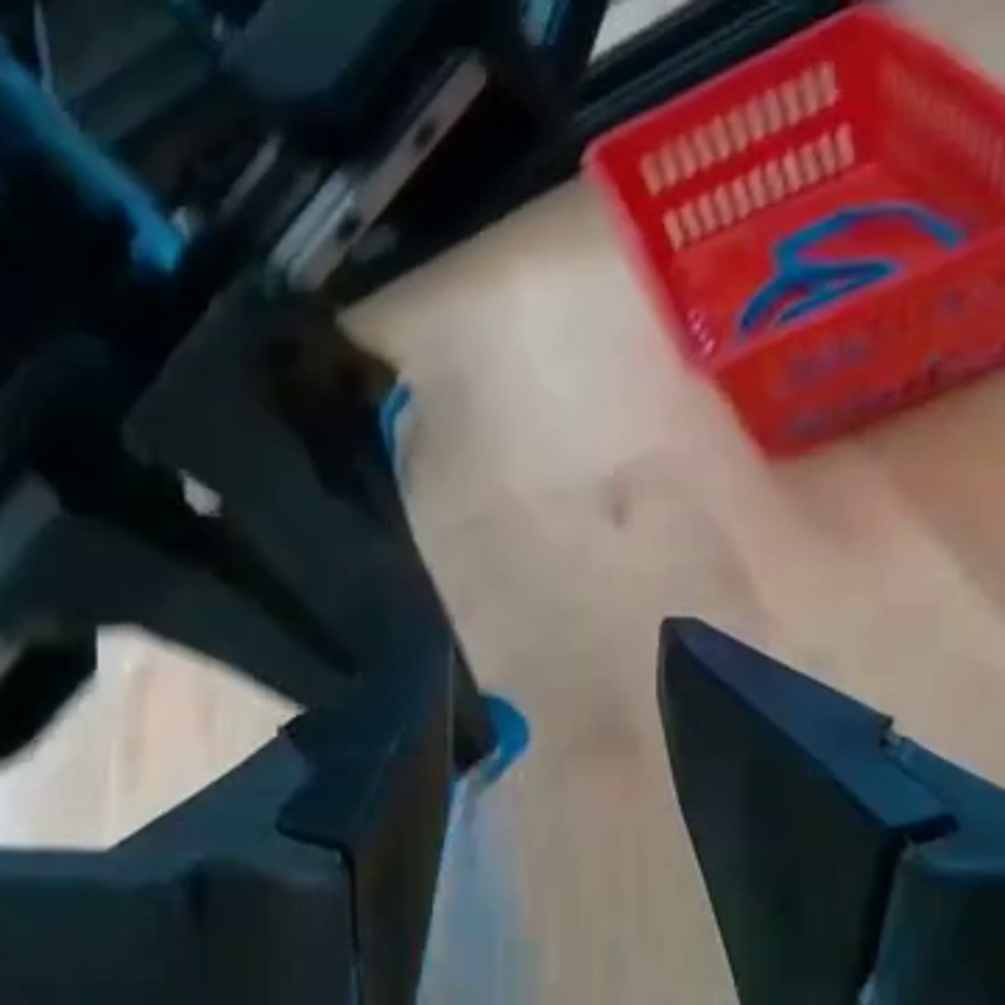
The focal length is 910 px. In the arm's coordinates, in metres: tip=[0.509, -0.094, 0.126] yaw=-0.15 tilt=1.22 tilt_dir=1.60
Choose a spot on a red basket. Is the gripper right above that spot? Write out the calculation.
Red basket: at (852, 121)
Spot straight below the gripper: below the image
Gap right in the image ≈ 0.100 m
Gap up in the image ≈ 0.281 m
Image right, in the arm's axes = (cos(yaw), sin(yaw)) = (cos(-0.15), sin(-0.15)) = (0.989, -0.149)
Image up, in the arm's axes = (-sin(yaw), cos(yaw)) = (0.149, 0.989)
Move = gap right · image right + gap up · image up = 0.100 · (0.989, -0.149) + 0.281 · (0.149, 0.989) = (0.141, 0.263) m
Goal = tip + move = (0.509, -0.094) + (0.141, 0.263) = (0.650, 0.169) m
Distance to move = √(0.141² + 0.263²) = 0.298 m
Lined up (within 0.02 m)? 0.298 ≥ 0.02, so no
